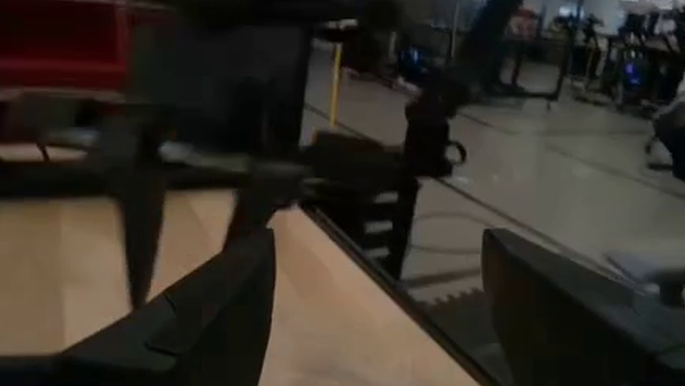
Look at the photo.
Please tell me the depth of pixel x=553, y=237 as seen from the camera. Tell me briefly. Close to 254.3 cm.
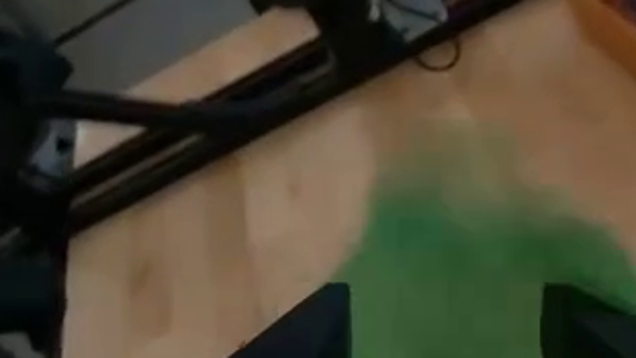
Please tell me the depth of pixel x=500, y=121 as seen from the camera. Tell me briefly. Close to 53.3 cm.
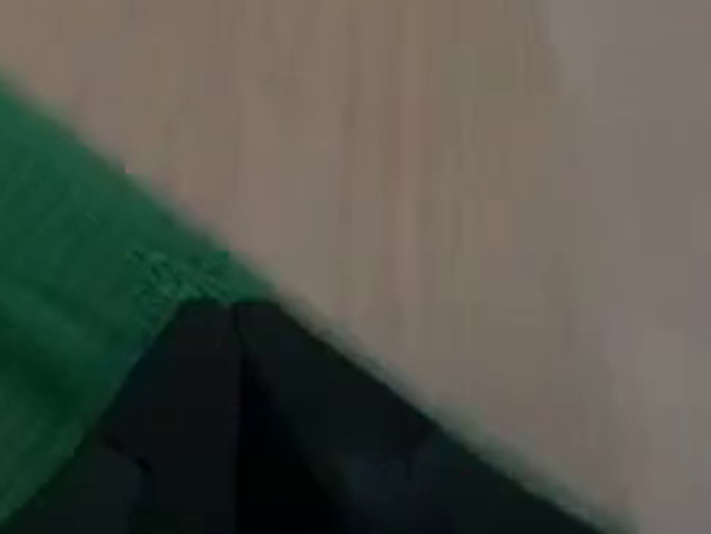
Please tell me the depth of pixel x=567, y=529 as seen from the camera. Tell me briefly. Close to 6.8 cm.
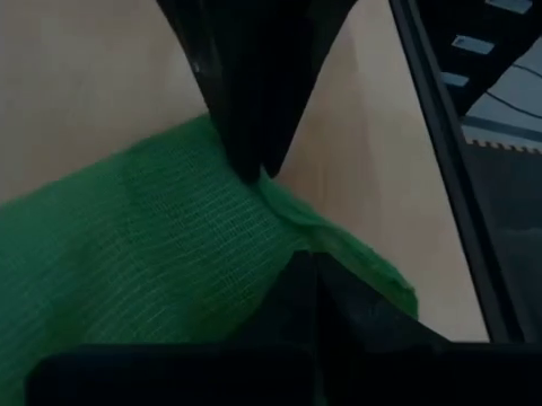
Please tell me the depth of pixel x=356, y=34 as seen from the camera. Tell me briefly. Close to 18.6 cm.
